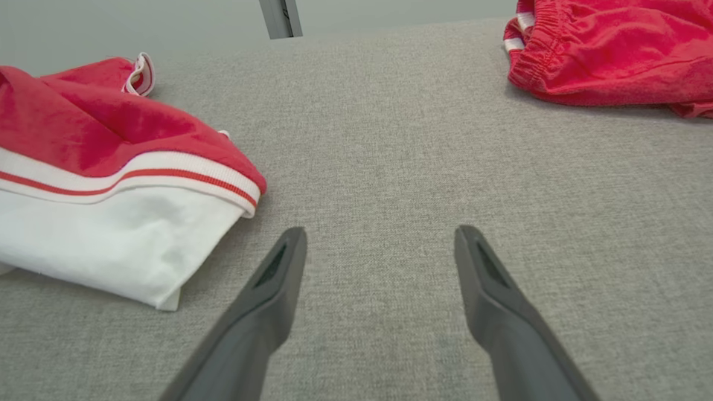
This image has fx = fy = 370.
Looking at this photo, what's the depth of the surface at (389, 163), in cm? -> 19.8
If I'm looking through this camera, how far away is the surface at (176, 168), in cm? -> 15.9
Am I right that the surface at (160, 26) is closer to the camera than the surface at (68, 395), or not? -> No.
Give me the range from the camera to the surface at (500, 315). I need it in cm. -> 7.7
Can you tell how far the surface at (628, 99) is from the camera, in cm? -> 20.0
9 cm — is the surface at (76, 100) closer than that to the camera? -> No.
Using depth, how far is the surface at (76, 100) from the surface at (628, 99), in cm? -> 30.0
